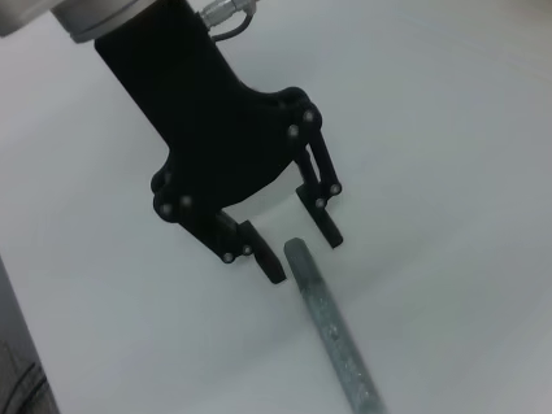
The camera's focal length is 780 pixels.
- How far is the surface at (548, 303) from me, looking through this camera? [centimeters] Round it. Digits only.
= 36
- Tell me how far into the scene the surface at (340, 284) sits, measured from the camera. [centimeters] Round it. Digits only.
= 41
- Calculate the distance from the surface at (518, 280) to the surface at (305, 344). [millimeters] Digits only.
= 110
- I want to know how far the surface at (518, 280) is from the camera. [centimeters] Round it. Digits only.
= 37
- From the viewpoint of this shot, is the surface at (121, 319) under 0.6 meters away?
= Yep
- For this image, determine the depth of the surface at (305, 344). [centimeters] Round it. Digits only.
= 39
